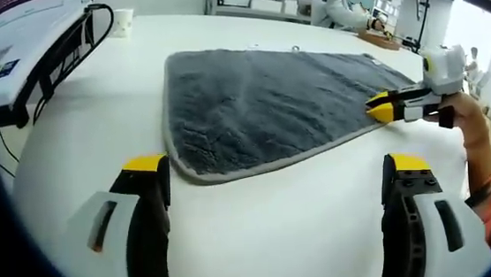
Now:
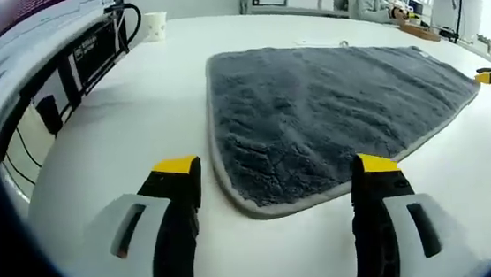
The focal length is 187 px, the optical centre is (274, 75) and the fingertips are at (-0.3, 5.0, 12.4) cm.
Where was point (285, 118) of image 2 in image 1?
[224, 108]
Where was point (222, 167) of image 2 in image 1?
[171, 144]
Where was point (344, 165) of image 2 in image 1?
[270, 148]
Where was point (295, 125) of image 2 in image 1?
[232, 114]
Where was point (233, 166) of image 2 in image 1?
[180, 143]
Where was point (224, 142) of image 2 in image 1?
[175, 125]
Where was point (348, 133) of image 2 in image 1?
[278, 124]
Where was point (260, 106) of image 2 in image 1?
[206, 99]
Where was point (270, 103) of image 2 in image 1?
[215, 96]
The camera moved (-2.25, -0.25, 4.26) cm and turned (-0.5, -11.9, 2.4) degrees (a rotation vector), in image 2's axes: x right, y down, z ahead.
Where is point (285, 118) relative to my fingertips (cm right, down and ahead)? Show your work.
Match in image 1: (224, 108)
Lens distortion: too large to triangulate
Depth: about 19.3 cm
Right of the camera = (x - centre x) * depth / focal length = (285 - 274) * 19.3 / 187 = 1.1 cm
Down from the camera = (y - centre y) * depth / focal length = (118 - 75) * 19.3 / 187 = 4.4 cm
Offset = (right, down, depth) - fingertips = (1.1, 4.4, 19.3) - (-0.3, 5.0, 12.4) = (1.4, -0.6, 6.9) cm
Between the fingers? no
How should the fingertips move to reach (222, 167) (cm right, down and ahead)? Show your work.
Match in image 1: (171, 144)
Lens distortion: significant, but it mostly cancels in the depth
Without the rotation = (171, 144) rotated by (0.5, 11.9, -2.4) degrees = (220, 140)
Parallax in y = 140 - 167 = -27 px
Pixels from centre = 140 - 75 = 65 px
Depth = (focal length * move down - pixels from centre * move ahead) / parallax = (187 * (-0.25) - 65 * 4.26) / (-27) = (-46.75 - 276.9) / (-27) = -323.65 / (-27) = 12.0 cm
Right of the camera: about -3.8 cm
Down from the camera: about 6.7 cm
Offset = (right, down, depth) - fingertips = (-3.8, 6.7, 12.0) - (-0.3, 5.0, 12.4) = (-3.5, 1.7, -0.4) cm
Between the fingers? maybe
